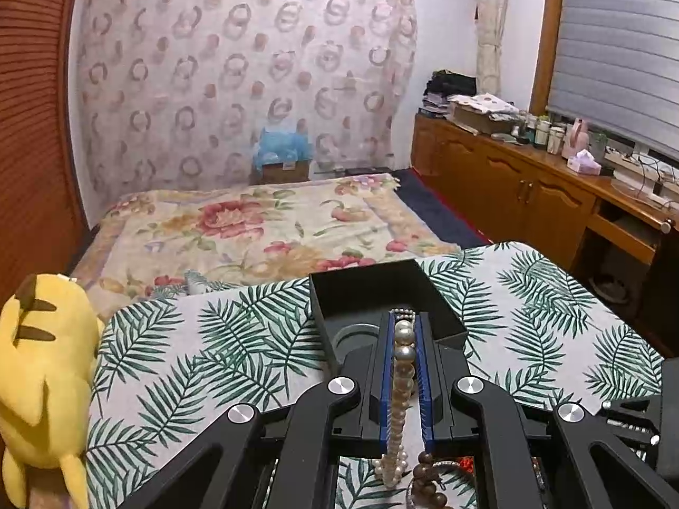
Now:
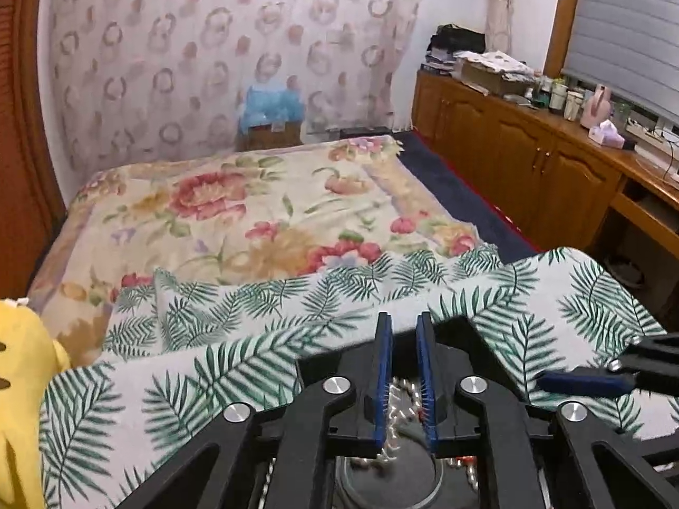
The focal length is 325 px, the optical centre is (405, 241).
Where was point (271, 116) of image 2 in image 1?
[283, 155]
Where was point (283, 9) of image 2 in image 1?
[293, 57]
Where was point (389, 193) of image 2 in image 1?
[386, 221]
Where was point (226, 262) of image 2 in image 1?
[248, 270]
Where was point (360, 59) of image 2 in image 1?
[363, 104]
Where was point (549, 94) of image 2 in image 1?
[534, 131]
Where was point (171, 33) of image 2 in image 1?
[193, 74]
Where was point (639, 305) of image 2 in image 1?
[571, 279]
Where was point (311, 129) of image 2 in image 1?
[319, 169]
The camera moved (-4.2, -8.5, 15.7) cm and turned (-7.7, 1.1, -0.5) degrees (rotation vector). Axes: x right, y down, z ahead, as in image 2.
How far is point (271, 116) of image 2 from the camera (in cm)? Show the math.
In image 1: (283, 155)
Lens distortion: too large to triangulate
Estimated depth ≈ 163.0 cm
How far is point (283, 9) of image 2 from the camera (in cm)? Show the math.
In image 1: (293, 57)
Lens distortion: too large to triangulate
Estimated depth ≈ 138.0 cm
